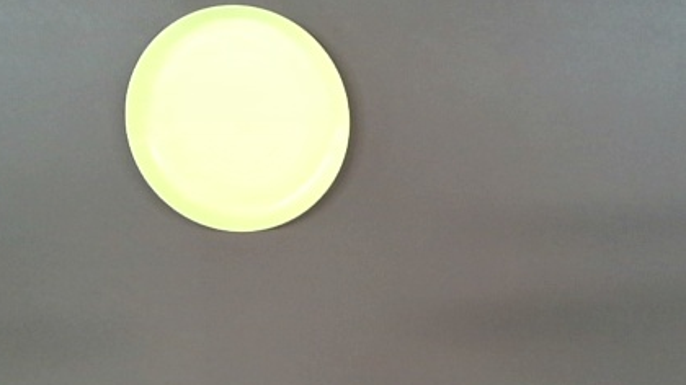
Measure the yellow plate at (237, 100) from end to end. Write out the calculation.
Real size: about 18.7 cm
Endpoints: (237, 5), (237, 230)
Size in the image = 230 - 5 = 225 px
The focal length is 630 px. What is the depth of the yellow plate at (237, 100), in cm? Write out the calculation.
Depth = focal length * real size / size in the image = 630 * 18.7 / 225 = 52.4 cm
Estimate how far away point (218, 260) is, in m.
0.572
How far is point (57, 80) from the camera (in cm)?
52.6
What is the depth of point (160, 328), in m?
0.587
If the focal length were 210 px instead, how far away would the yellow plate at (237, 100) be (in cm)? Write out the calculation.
Depth = focal length * real size / size in the image = 210 * 18.7 / 225 = 17.5 cm
